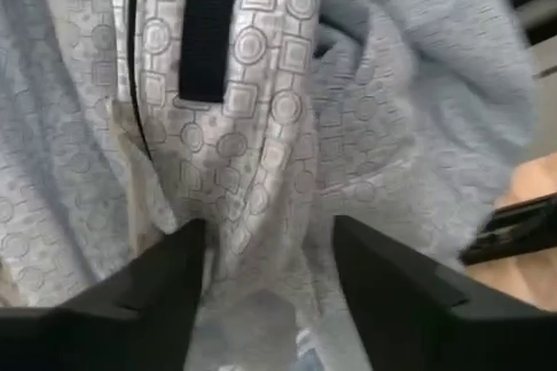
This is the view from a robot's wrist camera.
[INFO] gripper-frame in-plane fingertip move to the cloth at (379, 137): Right: 37 mm, then up: 22 mm.
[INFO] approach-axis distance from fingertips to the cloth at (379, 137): 27 mm.
